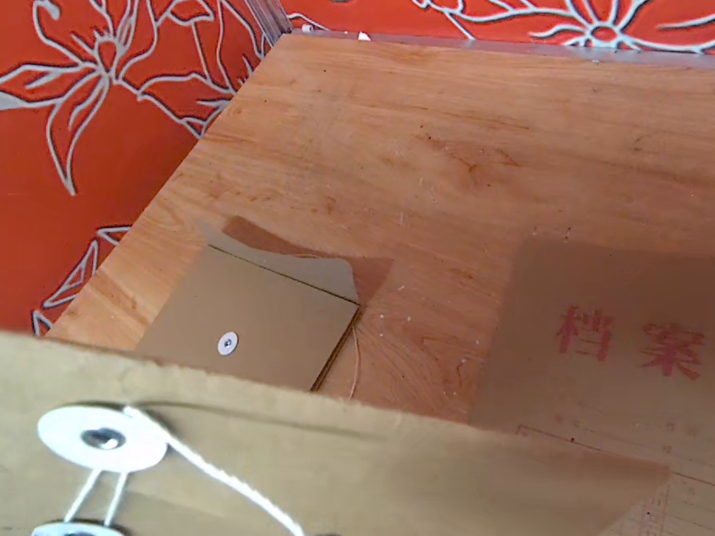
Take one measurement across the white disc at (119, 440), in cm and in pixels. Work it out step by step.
Actual size ~ 2.4 cm
Endpoints: (37, 428), (167, 447)
Size in pixels = sqrt((167 - 37)**2 + (447 - 428)**2) = 131 px
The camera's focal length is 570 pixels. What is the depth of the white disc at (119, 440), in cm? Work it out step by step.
Distance from the camera = focal length * actual size / size in pixels = 570 * 2.4 / 131 = 10.4 cm
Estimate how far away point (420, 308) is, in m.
0.508
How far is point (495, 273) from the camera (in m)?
0.491
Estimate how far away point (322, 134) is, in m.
0.709
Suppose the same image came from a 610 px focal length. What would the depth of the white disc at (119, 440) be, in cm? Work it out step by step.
Distance from the camera = focal length * actual size / size in pixels = 610 * 2.4 / 131 = 11.2 cm
